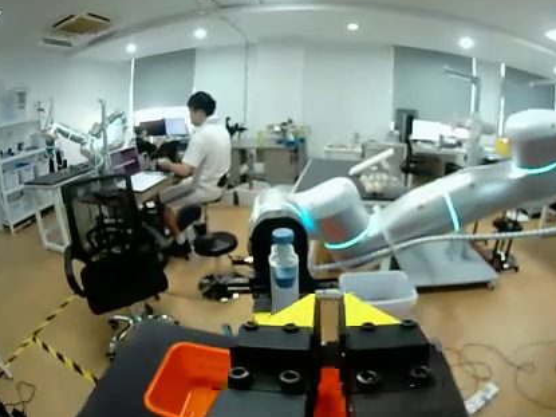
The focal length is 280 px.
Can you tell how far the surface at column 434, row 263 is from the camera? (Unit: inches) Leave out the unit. 78.3
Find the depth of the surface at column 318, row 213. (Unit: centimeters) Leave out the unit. 47.9
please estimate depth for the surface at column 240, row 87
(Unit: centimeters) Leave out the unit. 486.3
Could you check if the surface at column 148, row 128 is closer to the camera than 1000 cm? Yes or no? yes
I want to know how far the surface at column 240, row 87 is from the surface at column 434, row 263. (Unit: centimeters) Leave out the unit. 437.0
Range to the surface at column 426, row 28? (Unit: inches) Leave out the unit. 115.7
